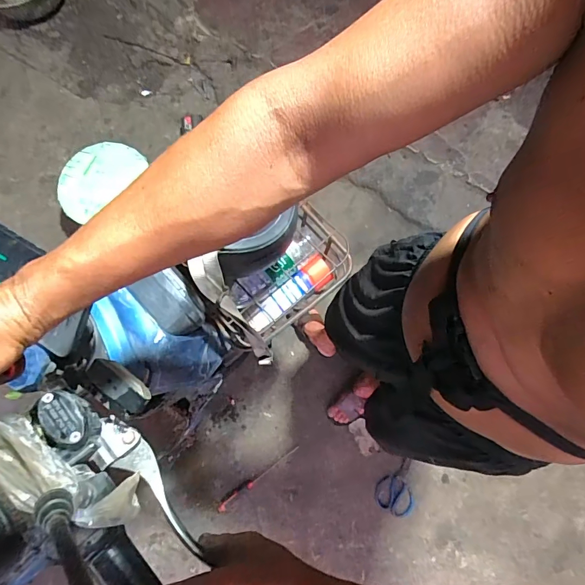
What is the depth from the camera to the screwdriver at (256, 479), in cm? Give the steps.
Edge pixels: (217, 511), (298, 445)
Actual size across the line of sight ≈ 32.9 cm
Apparent size = √((298 − 217)² + (511 − 445)²) = 104 px
Focal length ≈ 390 px
Distance = focal length × actual size ÷ apparent size = 390 × 32.9 ÷ 104 = 123.4 cm
